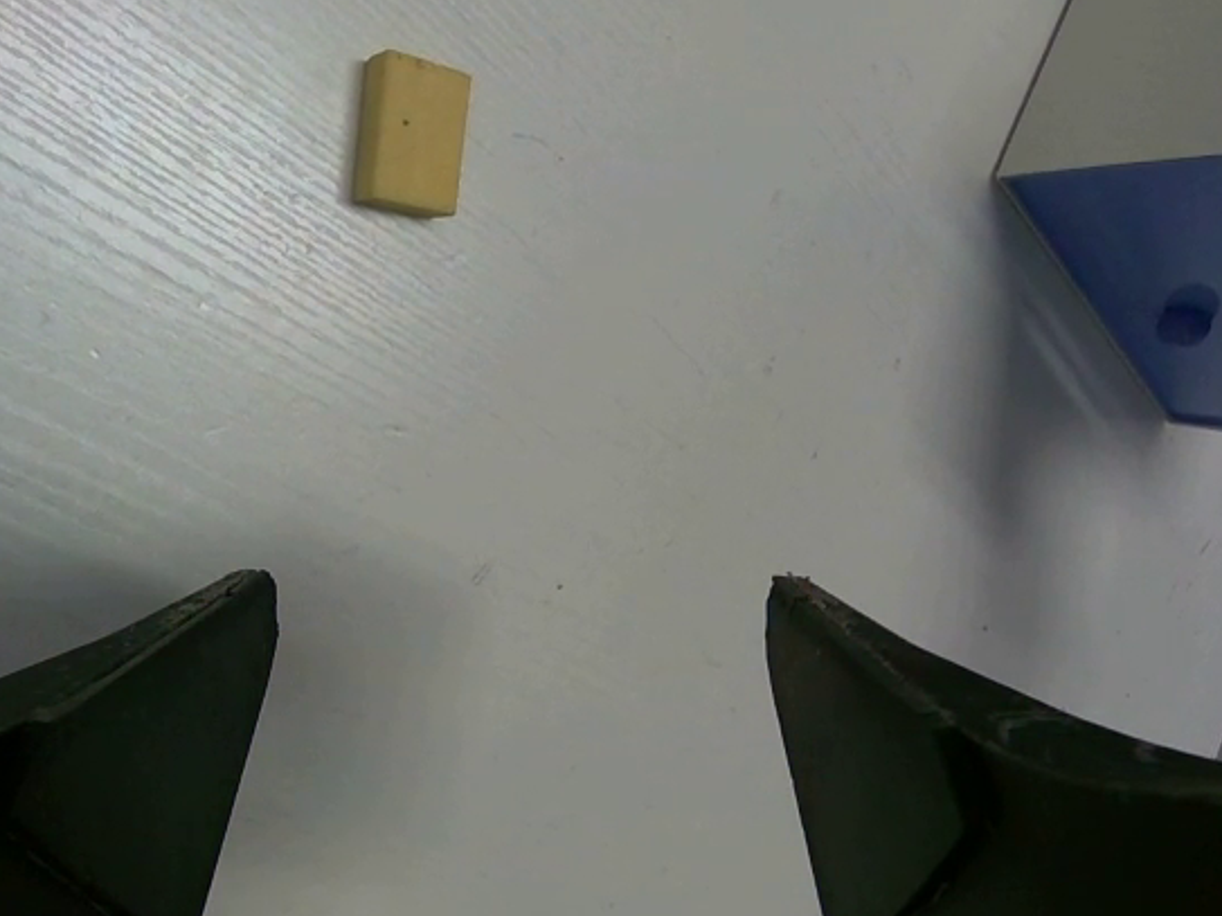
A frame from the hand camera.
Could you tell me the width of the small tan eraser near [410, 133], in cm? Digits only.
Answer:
2.5
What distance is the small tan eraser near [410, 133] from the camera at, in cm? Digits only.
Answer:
19.9
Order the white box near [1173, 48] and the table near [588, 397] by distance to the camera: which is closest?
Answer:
table
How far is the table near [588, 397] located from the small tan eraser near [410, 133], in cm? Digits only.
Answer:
8.9
